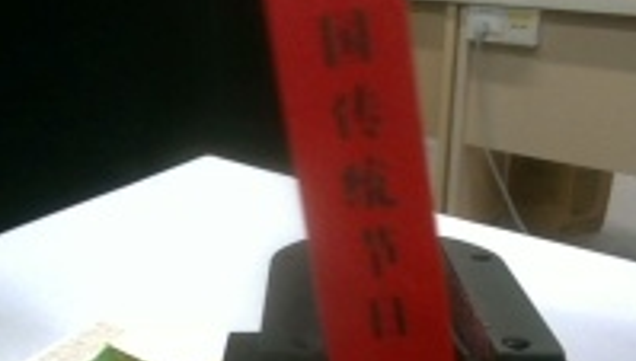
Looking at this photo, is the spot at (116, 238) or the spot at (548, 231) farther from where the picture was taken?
spot at (548, 231)
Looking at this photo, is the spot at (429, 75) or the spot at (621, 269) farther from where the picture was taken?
spot at (429, 75)
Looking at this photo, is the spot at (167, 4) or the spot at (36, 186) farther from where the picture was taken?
spot at (167, 4)
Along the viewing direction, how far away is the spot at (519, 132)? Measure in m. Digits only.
1.7
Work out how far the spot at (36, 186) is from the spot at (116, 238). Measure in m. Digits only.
0.9
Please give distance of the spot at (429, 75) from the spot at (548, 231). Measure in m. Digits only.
0.6
